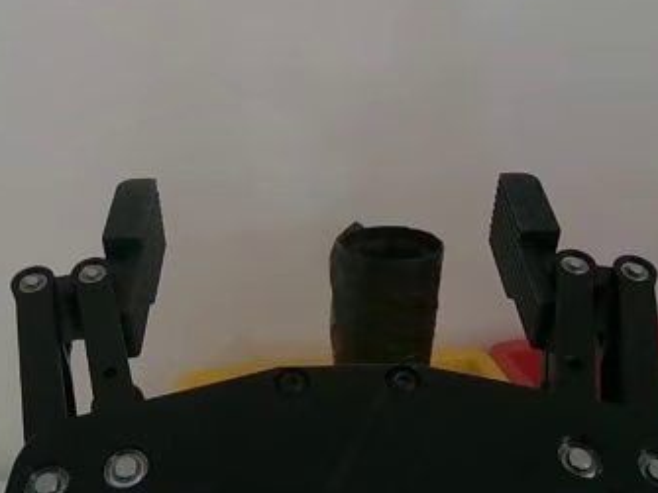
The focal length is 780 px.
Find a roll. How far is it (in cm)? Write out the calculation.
Location: (383, 293)
Edge pixels: (330, 293), (438, 293)
Size in pixels = 438 - 330 = 108 px
Physical size ≈ 4.6 cm
Distance = focal length * physical size / size in pixels = 780 * 4.6 / 108 = 33.2 cm
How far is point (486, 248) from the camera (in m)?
0.477
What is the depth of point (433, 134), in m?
0.446
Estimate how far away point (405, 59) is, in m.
0.430
